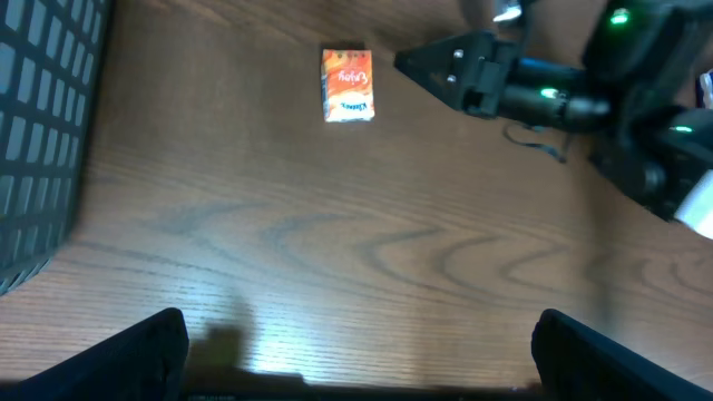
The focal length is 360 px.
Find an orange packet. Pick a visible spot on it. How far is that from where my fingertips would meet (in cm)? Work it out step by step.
Where the fingertips would meet: at (354, 329), depth ≈ 9.5 cm
Orange packet: at (348, 89), depth ≈ 38.9 cm
Forward = object depth - fingertip depth = 38.9 - 9.5 = 29.4 cm
Right of the fingertips ≈ -1.0 cm
Down from the fingertips ≈ -15.4 cm
Total distance = √(forward² + right² + down²) = √(29.4² + (-1.0)² + (-15.4)²) = 33.2 cm
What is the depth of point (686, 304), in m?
0.567
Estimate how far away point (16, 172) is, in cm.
23.1
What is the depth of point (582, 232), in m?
0.513
